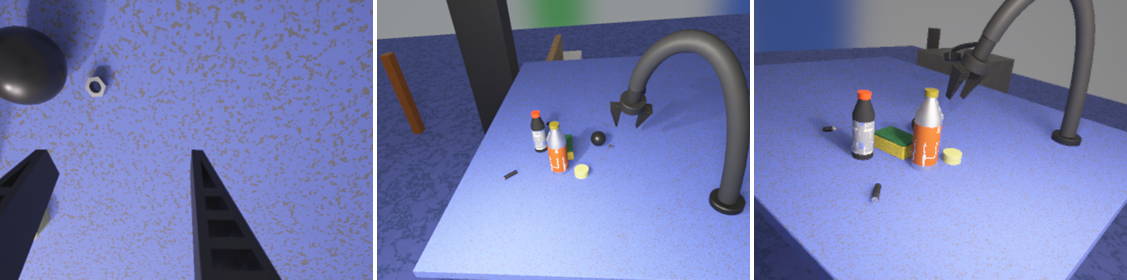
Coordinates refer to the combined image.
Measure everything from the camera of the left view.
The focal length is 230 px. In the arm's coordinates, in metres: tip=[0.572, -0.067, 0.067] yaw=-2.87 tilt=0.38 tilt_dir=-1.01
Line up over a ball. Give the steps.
Ball: pixel (22, 65)
Going straight down, the gripper lands at: (161, 105)
Offset right in the picture ≈ -0.081 m
Offset up in the picture ≈ 0.038 m
Picture right, in the arm's axes = (cos(yaw), sin(yaw)) = (cos(-2.87), sin(-2.87)) = (-0.963, -0.268)
Picture up, in the arm's axes = (-sin(yaw), cos(yaw)) = (0.268, -0.963)
Move = offset right × picture right + offset up × picture up = -0.081 × (-0.963, -0.268) + 0.038 × (0.268, -0.963) = (0.088, -0.015) m
Target = tip + move = (0.572, -0.067) + (0.088, -0.015) = (0.660, -0.082) m
Distance to move = √(0.088² + (-0.015)²) = 0.089 m
Lined up already (within 0.02 m)? 0.089 ≥ 0.02, so no
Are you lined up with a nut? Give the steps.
Nut: pixel (92, 88)
Going straight down, the gripper lands at: (161, 105)
Offset right in the picture ≈ -0.058 m
Offset up in the picture ≈ 0.014 m
Picture right, in the arm's axes = (cos(yaw), sin(yaw)) = (cos(-2.87), sin(-2.87)) = (-0.963, -0.268)
Picture up, in the arm's axes = (-sin(yaw), cos(yaw)) = (0.268, -0.963)
Move = offset right × picture right + offset up × picture up = -0.058 × (-0.963, -0.268) + 0.014 × (0.268, -0.963) = (0.060, 0.002) m
Target = tip + move = (0.572, -0.067) + (0.060, 0.002) = (0.632, -0.065) m
Distance to move = √(0.060² + 0.002²) = 0.060 m
Lined up (within 0.02 m)? 0.060 ≥ 0.02, so no
